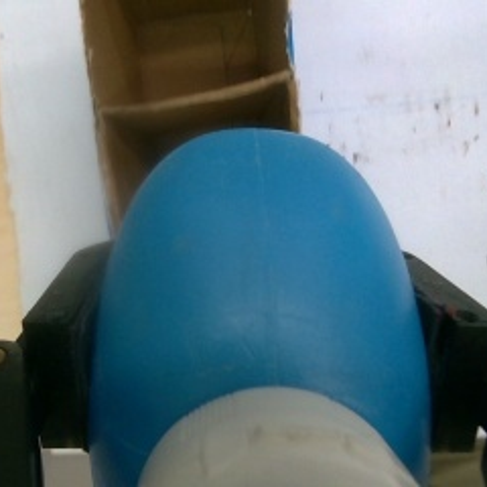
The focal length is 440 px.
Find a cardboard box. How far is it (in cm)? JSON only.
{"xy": [189, 63], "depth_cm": 36.7}
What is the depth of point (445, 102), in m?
0.360
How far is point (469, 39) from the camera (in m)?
0.354
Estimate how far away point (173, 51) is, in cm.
36.7
